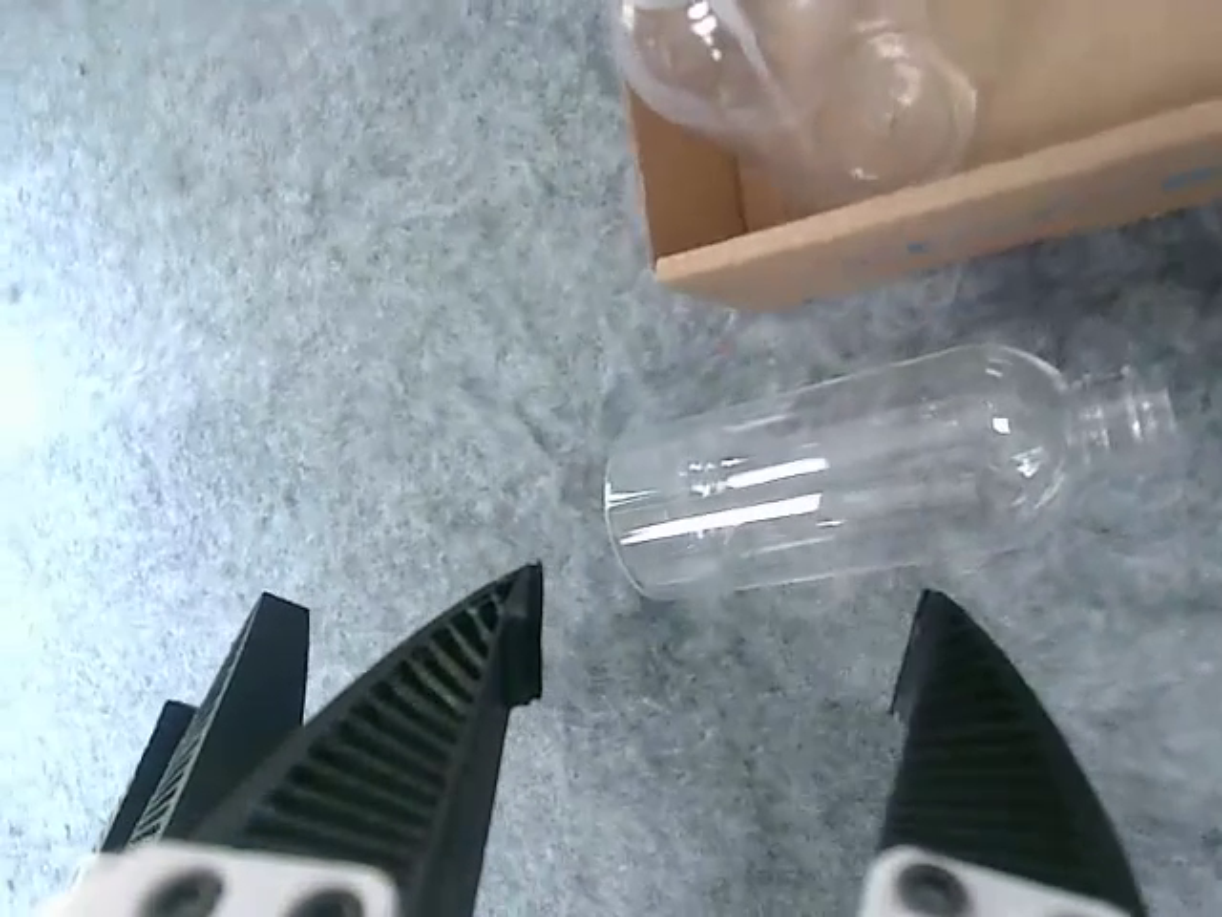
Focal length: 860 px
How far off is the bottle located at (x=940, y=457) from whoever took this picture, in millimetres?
Maybe 199 mm.
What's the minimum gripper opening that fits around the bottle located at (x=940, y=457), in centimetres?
Just about 5 cm.
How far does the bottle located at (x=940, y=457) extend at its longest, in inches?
Looks like 5 in.
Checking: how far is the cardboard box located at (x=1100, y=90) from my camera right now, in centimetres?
17 cm from the camera.
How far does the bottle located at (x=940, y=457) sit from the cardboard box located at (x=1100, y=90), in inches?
Around 3 in, point to point.
